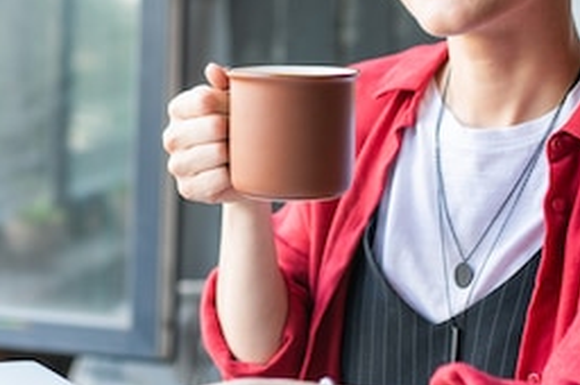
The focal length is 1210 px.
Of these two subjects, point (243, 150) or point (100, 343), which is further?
point (100, 343)

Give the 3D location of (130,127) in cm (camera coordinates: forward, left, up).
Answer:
(244, 32, 13)

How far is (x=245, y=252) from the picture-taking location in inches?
55.2

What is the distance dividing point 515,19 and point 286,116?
444 millimetres

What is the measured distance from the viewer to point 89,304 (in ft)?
8.09

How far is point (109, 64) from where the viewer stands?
7.99ft

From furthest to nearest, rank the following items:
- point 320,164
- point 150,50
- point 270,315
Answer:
point 150,50, point 270,315, point 320,164

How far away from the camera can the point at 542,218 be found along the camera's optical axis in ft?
4.63

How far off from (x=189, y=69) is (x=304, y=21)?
0.27 meters

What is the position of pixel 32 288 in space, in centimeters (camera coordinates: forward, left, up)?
(250, 54, -20)

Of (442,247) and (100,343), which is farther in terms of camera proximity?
(100,343)

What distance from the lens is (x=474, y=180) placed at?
4.86ft

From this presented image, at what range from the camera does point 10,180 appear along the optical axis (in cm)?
253

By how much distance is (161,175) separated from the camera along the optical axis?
2.34 meters

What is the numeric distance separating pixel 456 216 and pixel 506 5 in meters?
0.26

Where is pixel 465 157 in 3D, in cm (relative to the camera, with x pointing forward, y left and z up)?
(150, -21, 4)

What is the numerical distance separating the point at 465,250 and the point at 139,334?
106 cm

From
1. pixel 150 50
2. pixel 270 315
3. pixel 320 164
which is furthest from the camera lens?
pixel 150 50

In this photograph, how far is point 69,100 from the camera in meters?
2.47

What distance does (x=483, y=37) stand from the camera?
4.78 ft

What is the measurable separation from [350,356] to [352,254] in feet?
0.40

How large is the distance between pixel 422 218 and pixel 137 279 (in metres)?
0.98
